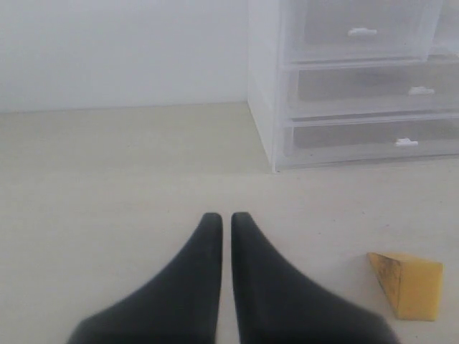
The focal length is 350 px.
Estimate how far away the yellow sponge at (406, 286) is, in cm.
28.8
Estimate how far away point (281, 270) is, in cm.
7.8
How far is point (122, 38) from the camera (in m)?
0.610
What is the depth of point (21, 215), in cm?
42.5
